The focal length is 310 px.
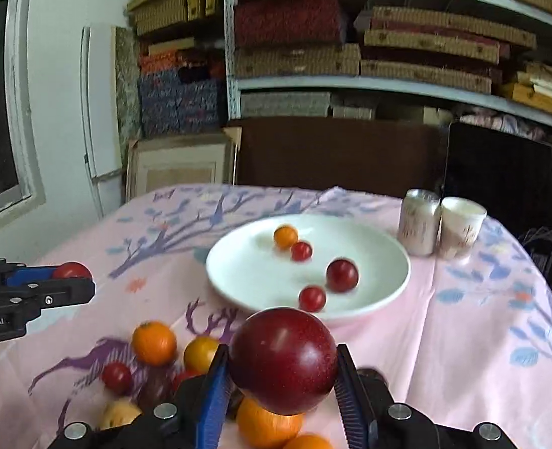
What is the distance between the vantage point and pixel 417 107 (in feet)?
3.653

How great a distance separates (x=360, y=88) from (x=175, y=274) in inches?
41.93

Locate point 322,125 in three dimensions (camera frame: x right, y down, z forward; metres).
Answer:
(0.185, -0.406, 1.207)

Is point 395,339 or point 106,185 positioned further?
point 106,185

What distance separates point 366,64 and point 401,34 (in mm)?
197

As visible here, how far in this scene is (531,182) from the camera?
85.4cm

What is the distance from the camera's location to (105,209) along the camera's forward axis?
1492 millimetres

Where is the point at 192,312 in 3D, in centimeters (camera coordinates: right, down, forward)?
(-9.6, 9.9, 33.7)

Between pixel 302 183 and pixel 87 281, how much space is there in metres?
1.162

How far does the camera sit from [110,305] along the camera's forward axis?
0.351 meters

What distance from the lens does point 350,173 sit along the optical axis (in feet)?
3.983

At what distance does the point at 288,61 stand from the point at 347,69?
23.9cm

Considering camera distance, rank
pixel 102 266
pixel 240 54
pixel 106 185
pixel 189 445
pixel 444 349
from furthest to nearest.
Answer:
1. pixel 106 185
2. pixel 240 54
3. pixel 102 266
4. pixel 444 349
5. pixel 189 445

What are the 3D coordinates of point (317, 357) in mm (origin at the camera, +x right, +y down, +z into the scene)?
(13, 42, 93)

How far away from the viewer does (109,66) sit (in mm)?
1302

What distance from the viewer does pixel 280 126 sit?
1270 millimetres

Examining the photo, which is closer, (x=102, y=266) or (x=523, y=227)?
(x=102, y=266)

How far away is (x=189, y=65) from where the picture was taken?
1.502 metres

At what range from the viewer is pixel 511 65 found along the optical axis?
894mm

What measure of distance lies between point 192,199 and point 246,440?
576mm

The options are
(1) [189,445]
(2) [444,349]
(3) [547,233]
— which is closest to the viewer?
(1) [189,445]

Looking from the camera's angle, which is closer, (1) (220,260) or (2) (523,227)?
(1) (220,260)

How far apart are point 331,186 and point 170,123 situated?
3.011ft
